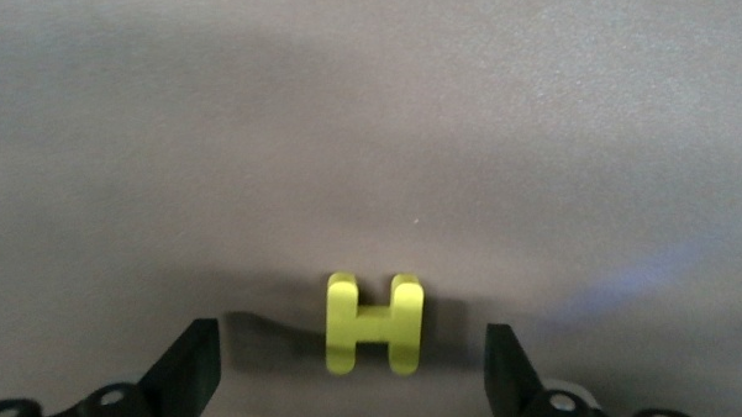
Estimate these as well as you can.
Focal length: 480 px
> How far is the yellow letter from the end effector fingertips, in millimetres? No need to be exact.
23 millimetres.
